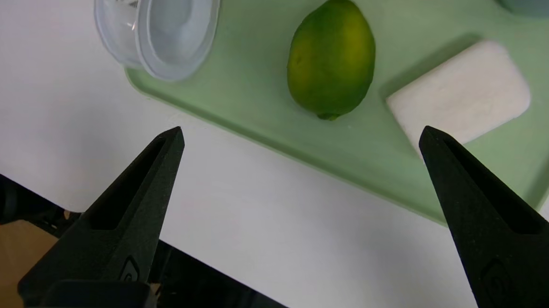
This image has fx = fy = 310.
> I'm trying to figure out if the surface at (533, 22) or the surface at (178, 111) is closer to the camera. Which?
the surface at (533, 22)
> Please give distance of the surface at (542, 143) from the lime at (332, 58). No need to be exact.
approx. 7 inches
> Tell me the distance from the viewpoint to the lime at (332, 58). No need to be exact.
approx. 8 inches
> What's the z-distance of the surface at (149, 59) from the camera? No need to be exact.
approx. 9 inches
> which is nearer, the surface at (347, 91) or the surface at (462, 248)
the surface at (462, 248)
